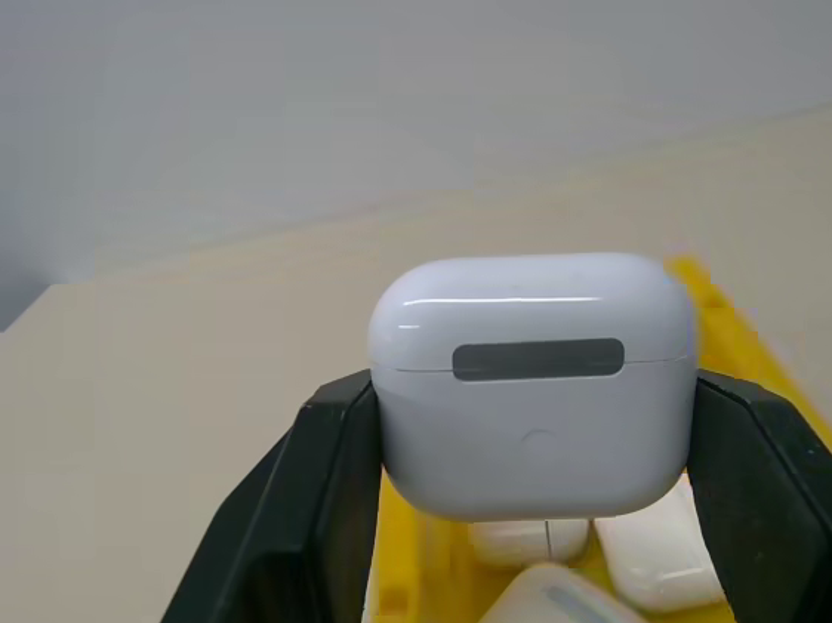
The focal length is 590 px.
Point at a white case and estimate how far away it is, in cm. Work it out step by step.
Location: (533, 378)
Edge pixels: (378, 393), (695, 382)
Apparent size = √((695 - 378)² + (393 - 382)²) = 317 px
True size ≈ 4.6 cm
Depth = focal length · true size / apparent size = 590 · 4.6 / 317 = 8.6 cm
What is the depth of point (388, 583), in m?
0.129
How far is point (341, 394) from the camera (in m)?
0.084
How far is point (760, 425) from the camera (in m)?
0.073
